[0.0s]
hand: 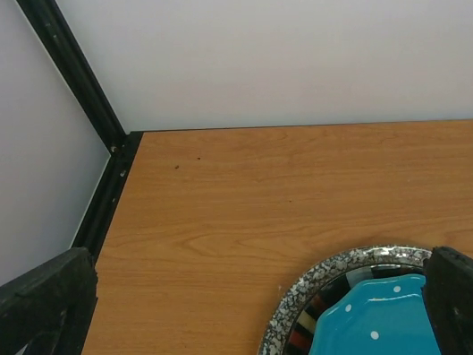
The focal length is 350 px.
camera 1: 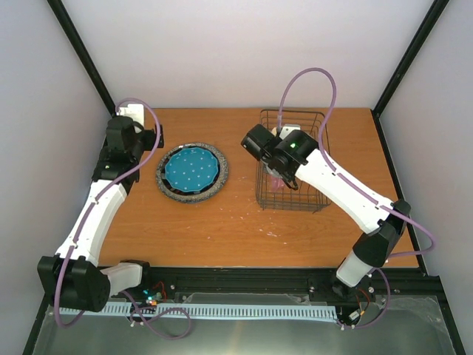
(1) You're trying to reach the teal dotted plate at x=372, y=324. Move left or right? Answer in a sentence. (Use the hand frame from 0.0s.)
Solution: I'm going with right.
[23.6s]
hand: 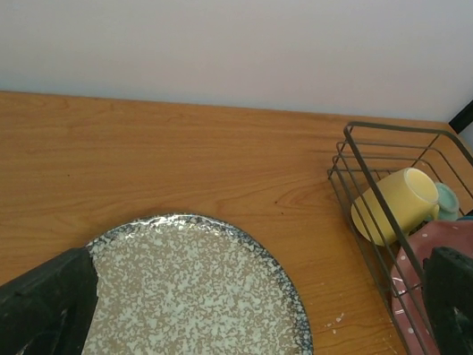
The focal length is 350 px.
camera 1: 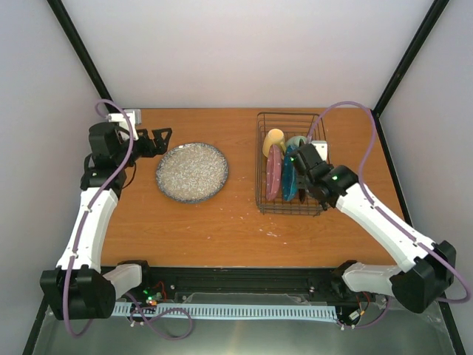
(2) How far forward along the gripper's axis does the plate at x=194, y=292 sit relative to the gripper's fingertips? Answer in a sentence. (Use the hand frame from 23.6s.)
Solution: It's 20.0 centimeters.
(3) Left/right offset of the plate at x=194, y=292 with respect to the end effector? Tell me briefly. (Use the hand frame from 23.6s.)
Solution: Looks like 6.7 centimeters left.
